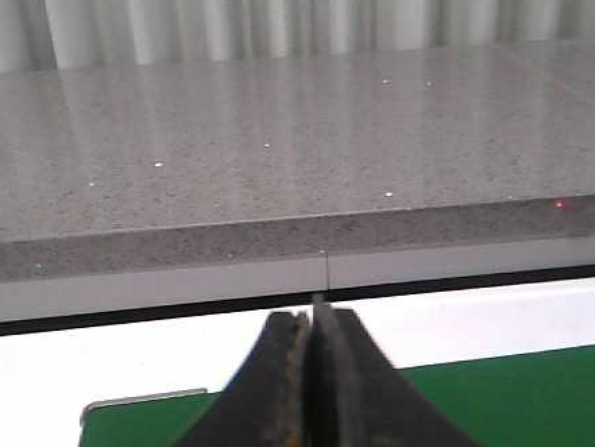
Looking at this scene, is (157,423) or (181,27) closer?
(157,423)

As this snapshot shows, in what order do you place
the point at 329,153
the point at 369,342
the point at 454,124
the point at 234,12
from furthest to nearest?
the point at 234,12
the point at 454,124
the point at 329,153
the point at 369,342

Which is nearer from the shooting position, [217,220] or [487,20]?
[217,220]

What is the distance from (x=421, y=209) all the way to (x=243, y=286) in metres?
0.181

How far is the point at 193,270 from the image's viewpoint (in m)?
0.610

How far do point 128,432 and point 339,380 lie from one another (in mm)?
344

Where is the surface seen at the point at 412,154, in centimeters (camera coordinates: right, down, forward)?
(12.4, -7.4, 70.9)

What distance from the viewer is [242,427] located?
8.0cm

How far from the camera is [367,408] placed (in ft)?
0.279

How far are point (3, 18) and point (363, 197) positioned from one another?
0.754 meters

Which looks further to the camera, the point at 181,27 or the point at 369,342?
the point at 181,27

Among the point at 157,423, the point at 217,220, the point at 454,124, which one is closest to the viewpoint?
the point at 157,423

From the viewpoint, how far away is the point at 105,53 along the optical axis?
3.647 feet

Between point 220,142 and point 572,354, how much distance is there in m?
0.462

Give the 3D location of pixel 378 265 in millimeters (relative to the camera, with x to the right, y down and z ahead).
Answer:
(77, 40, 630)

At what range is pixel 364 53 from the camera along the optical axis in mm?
1131

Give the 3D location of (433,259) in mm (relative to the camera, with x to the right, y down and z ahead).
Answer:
(131, 35, 634)

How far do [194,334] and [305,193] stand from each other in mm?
165

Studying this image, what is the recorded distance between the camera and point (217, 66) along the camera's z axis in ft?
3.566

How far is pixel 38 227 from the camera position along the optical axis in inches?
23.45

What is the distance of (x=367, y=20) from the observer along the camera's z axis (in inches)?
44.07

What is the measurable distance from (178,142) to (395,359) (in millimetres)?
372

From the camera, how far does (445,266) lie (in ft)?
2.103
